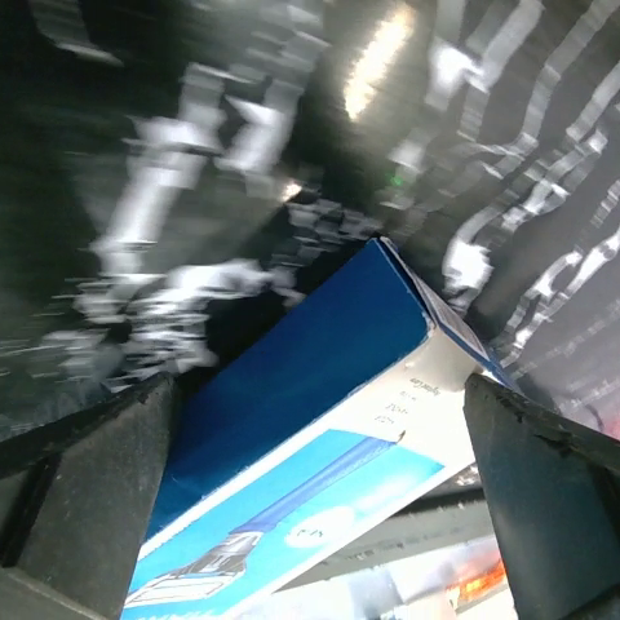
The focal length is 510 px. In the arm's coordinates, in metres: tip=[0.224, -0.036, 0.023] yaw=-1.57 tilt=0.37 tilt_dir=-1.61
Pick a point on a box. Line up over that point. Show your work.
Box: at (332, 425)
Spot straight below the gripper: (318, 380)
Offset right in the picture ≈ -0.003 m
Offset up in the picture ≈ 0.005 m (measured in the arm's xy plane; from this camera angle, the point appears below the landing spot)
Picture right, in the arm's axes = (cos(yaw), sin(yaw)) = (cos(-1.57), sin(-1.57)) = (0.001, -1.000)
Picture up, in the arm's axes = (-sin(yaw), cos(yaw)) = (1.000, 0.001)
Move = offset right × picture right + offset up × picture up = -0.003 × (0.001, -1.000) + 0.005 × (1.000, 0.001) = (0.005, 0.003) m
Goal = tip + move = (0.224, -0.036) + (0.005, 0.003) = (0.229, -0.033) m
Length of the move = √(0.005² + 0.003²) = 0.006 m
Already lined up (within 0.02 m)? 0.006 < 0.02, so yes
